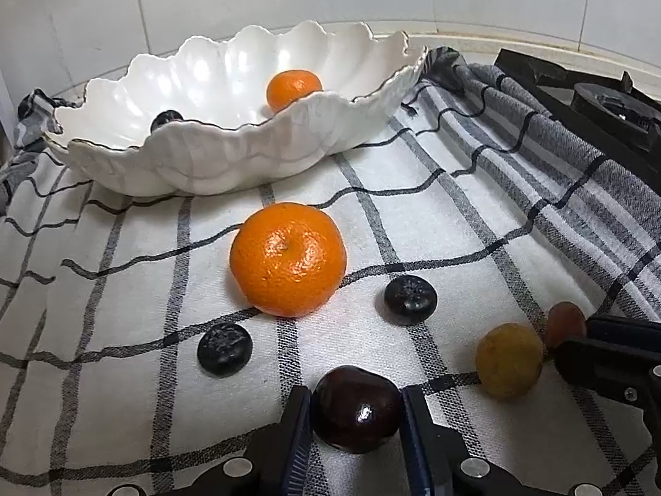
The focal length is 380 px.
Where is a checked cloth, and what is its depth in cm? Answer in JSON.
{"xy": [125, 374], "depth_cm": 13.9}
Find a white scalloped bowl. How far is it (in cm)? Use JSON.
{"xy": [236, 164], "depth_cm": 17.2}
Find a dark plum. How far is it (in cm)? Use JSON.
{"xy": [357, 410], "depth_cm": 10.7}
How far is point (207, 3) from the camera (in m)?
0.290
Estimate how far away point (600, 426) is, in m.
0.121
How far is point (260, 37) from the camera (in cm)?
31.7
